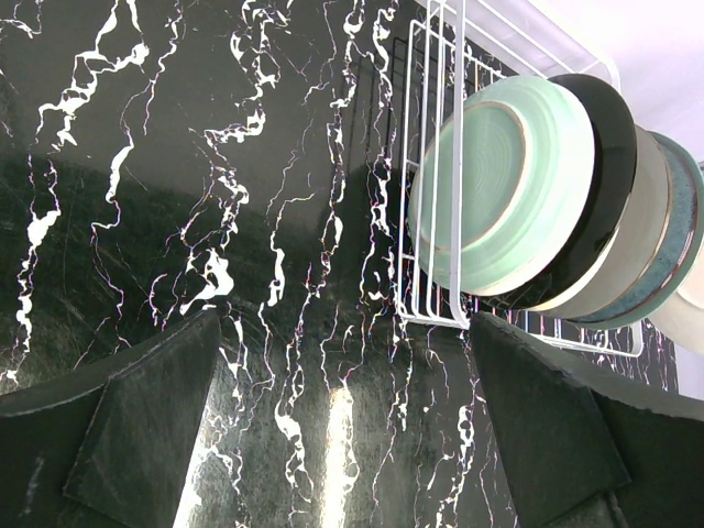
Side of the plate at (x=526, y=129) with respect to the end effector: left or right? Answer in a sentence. The side of the gripper that the plate at (x=526, y=129) is on is the right.
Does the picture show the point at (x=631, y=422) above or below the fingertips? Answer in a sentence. In the picture, the point at (x=631, y=422) is below the fingertips.
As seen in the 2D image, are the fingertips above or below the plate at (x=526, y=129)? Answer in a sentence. The fingertips appear below the plate at (x=526, y=129) in the 2D image.
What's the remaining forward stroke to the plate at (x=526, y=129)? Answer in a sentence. Moving straight along its axis, the tool tip reaches the level of the plate at (x=526, y=129) after 217 millimeters.
